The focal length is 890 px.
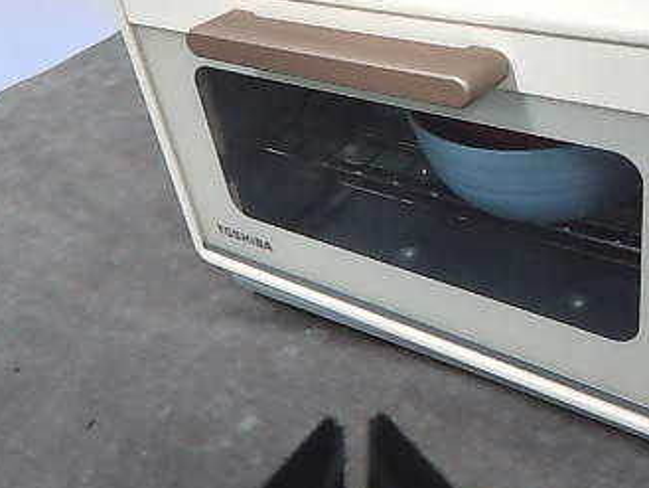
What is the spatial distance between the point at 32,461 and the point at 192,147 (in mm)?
177

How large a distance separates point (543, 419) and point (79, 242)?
1.120ft

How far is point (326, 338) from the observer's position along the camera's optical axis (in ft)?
1.584

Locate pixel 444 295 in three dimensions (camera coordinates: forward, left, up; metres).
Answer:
(0.401, -0.055, -0.023)

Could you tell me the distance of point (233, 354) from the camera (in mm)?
486

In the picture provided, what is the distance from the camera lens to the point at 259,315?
510 mm

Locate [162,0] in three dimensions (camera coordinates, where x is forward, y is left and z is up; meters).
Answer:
(0.394, 0.071, 0.107)

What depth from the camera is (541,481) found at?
386 mm

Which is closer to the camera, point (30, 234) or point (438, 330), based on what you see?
point (438, 330)

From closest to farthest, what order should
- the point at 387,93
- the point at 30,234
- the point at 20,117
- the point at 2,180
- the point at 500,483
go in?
the point at 387,93 < the point at 500,483 < the point at 30,234 < the point at 2,180 < the point at 20,117

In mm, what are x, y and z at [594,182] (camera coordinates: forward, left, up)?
(321, -98, 22)

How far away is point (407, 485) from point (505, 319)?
0.294 metres

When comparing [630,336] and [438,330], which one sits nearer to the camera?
[630,336]

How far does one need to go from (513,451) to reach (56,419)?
0.236 metres

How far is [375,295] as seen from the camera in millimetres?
435

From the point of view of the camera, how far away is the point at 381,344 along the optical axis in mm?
472

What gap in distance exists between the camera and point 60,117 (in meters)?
0.780

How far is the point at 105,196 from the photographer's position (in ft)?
2.138

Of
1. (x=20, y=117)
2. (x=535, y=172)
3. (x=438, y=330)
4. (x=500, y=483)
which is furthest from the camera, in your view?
(x=20, y=117)

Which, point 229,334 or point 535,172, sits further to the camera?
point 229,334

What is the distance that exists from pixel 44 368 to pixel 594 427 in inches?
11.81

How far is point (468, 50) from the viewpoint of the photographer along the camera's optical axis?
0.303m

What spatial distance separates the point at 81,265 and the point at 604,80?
398 millimetres
